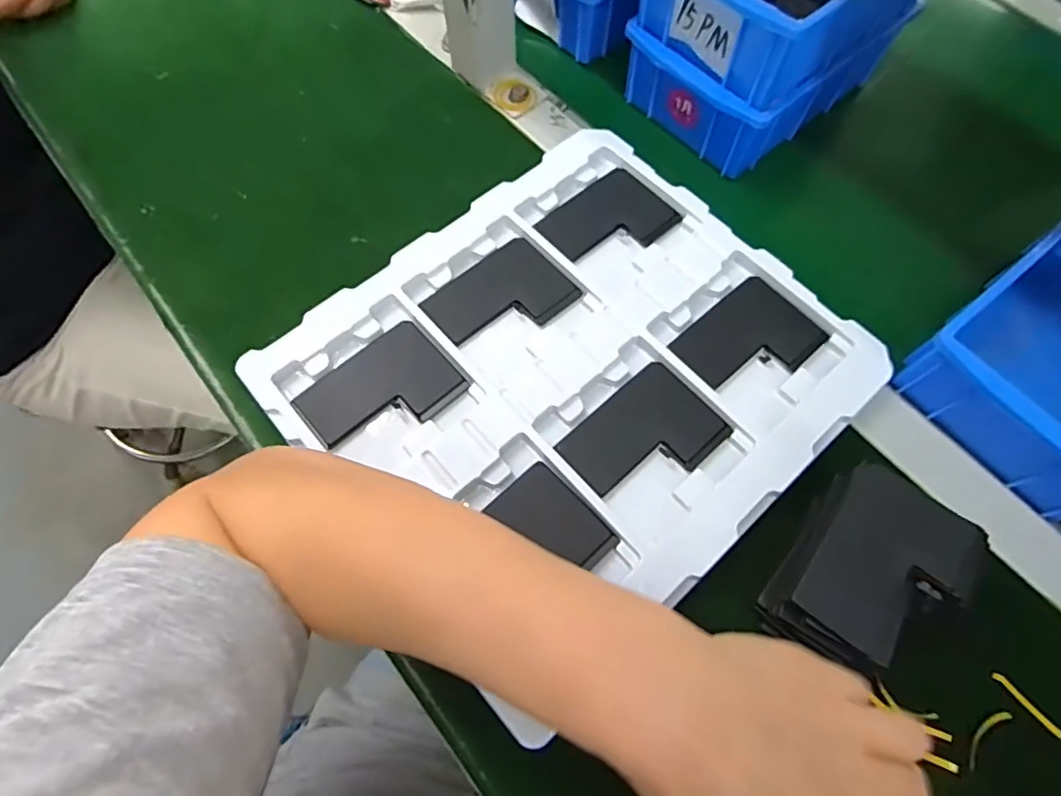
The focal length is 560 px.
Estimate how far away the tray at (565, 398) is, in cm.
35.6
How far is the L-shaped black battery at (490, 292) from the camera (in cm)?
37.9
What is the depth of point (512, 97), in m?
0.47
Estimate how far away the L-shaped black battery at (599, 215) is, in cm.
40.7
